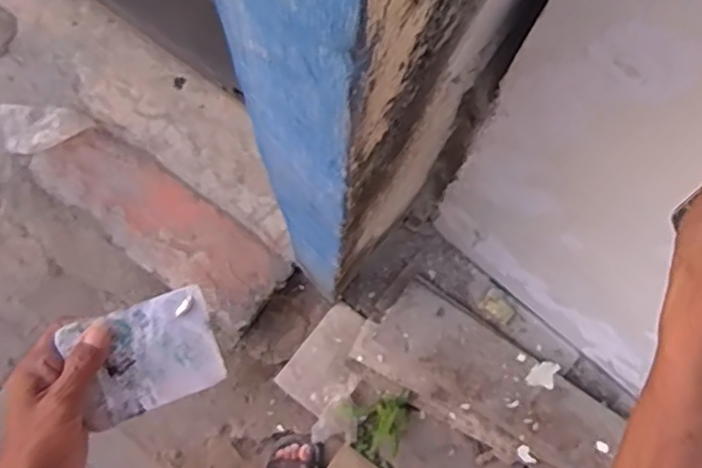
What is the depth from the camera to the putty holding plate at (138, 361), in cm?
47.9
